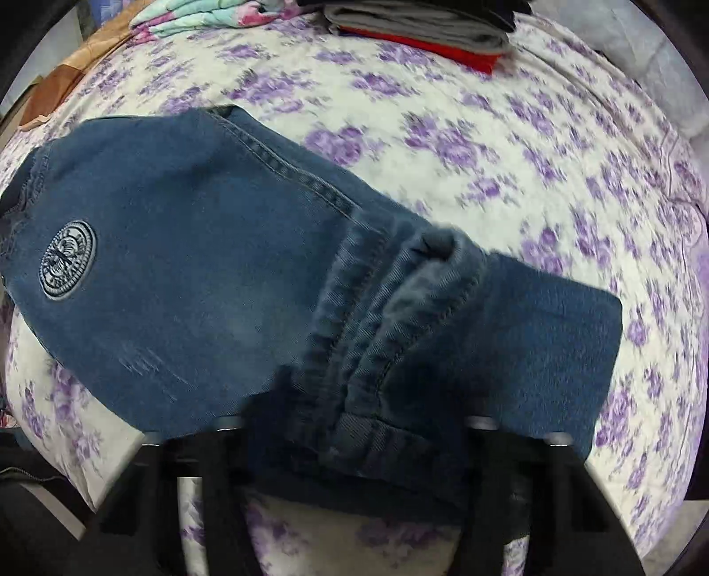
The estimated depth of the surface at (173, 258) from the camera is 13 centimetres.
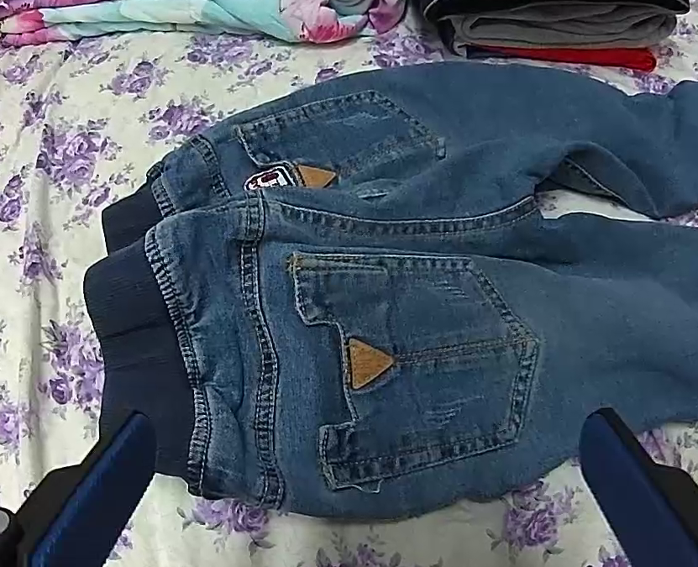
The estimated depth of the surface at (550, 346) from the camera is 27 centimetres.
